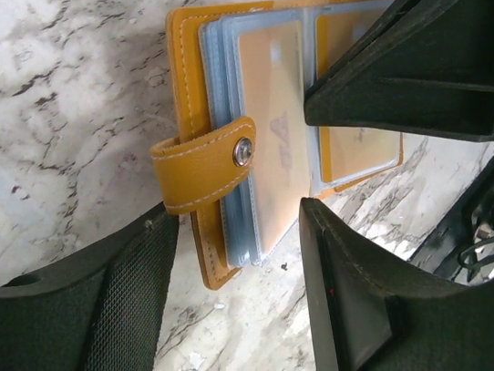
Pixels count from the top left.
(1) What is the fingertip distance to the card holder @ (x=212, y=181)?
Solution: 2.9cm
